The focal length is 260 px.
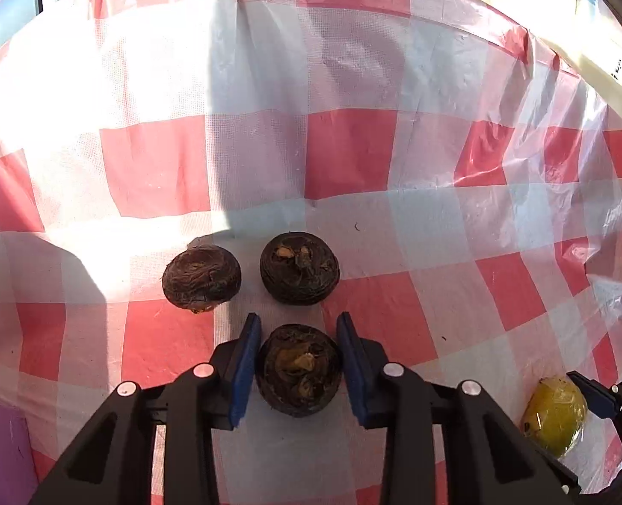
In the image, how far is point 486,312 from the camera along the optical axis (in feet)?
0.445

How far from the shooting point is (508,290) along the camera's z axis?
0.145 metres

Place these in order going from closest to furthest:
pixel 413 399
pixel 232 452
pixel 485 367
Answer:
pixel 413 399 < pixel 232 452 < pixel 485 367

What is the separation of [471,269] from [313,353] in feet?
0.407

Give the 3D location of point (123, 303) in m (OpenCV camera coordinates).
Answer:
(-0.112, 0.030, 0.127)

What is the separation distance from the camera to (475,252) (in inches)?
6.36

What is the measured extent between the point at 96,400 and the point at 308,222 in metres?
0.166

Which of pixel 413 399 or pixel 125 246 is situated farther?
pixel 125 246

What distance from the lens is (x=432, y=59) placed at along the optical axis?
10.2 centimetres

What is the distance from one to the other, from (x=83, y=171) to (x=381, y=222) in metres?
0.176

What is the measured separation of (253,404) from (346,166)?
13.3 cm

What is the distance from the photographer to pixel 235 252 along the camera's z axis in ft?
0.483

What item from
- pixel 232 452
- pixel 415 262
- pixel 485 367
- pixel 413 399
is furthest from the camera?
pixel 415 262

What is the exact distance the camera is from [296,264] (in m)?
0.123

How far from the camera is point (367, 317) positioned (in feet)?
0.436

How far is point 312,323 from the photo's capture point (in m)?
0.130

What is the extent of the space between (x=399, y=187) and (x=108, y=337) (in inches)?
8.06

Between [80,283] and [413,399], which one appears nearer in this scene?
[413,399]

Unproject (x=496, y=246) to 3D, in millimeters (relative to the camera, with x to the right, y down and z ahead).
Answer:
(141, -5, 165)

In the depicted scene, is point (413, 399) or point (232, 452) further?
point (232, 452)

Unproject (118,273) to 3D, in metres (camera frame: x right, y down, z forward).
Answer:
(-0.118, 0.012, 0.130)

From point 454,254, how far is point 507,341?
0.069m

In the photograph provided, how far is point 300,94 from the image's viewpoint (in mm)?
107
